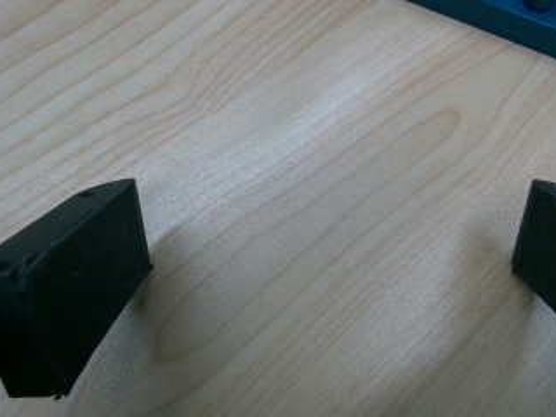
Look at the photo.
Locate a dark blue flat brick with one point. Not visible? Then just say "missing".
=> [539, 21]
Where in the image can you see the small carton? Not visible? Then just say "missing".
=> missing
Please tell me the depth of the spot at [33, 26] as seen from the camera. I need it in cm. No need to be exact. Write numbers in words.
=> thirteen centimetres
